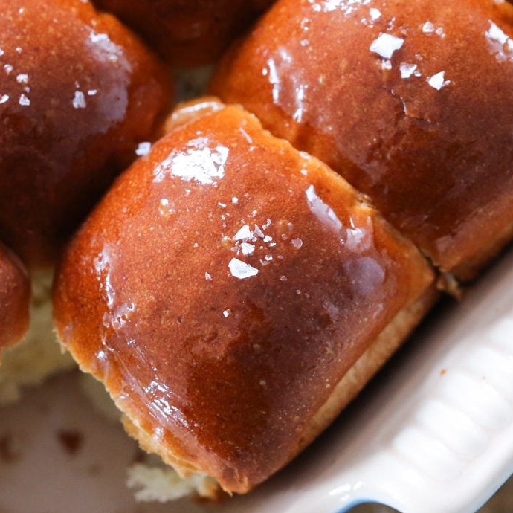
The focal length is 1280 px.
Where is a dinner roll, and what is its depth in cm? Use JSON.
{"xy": [235, 297], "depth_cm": 22.7}
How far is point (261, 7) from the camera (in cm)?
25.0
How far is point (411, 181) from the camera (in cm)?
23.3
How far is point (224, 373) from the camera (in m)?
0.229
